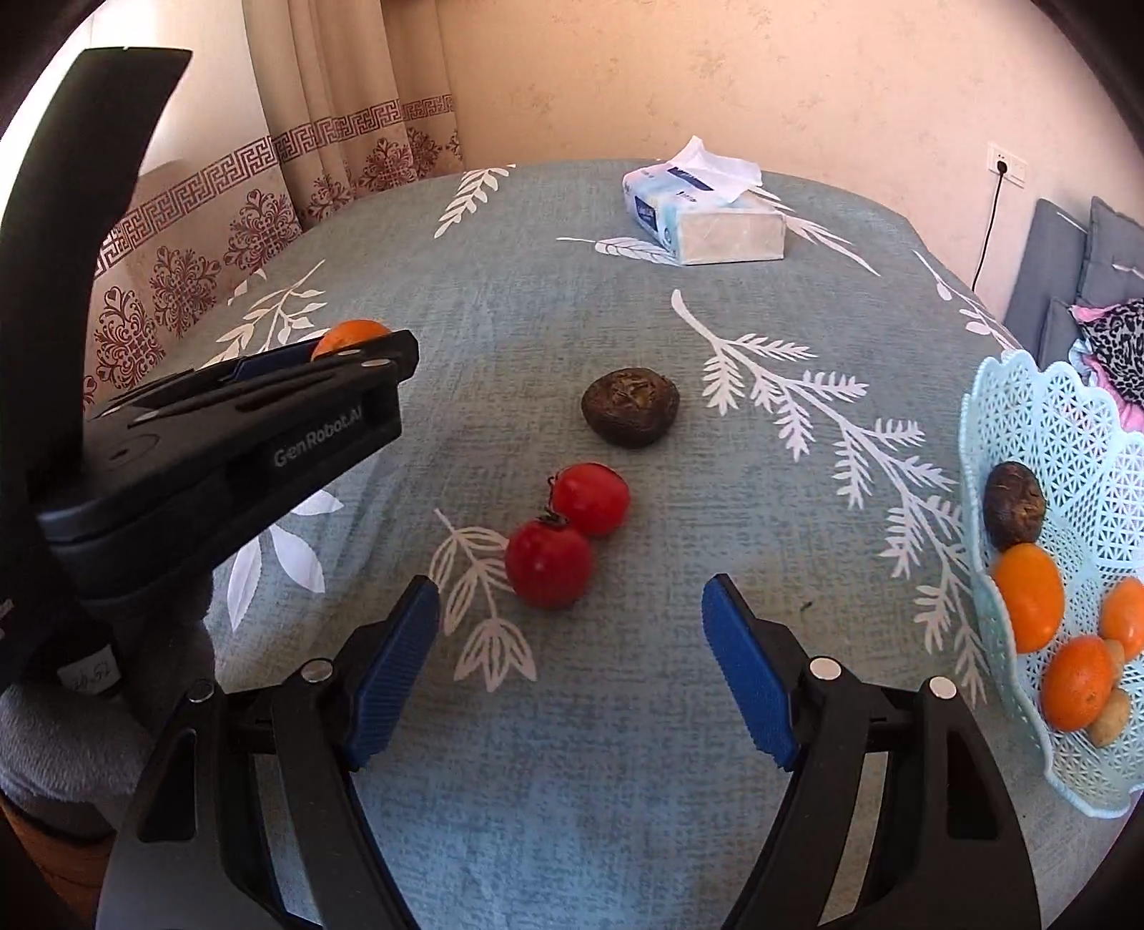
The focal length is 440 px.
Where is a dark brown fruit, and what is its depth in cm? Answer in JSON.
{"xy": [633, 405], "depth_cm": 17.6}
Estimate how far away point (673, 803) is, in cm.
9.9
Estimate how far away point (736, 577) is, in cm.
14.4
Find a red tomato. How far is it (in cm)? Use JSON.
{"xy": [590, 495], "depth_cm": 15.0}
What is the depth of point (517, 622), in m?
0.143
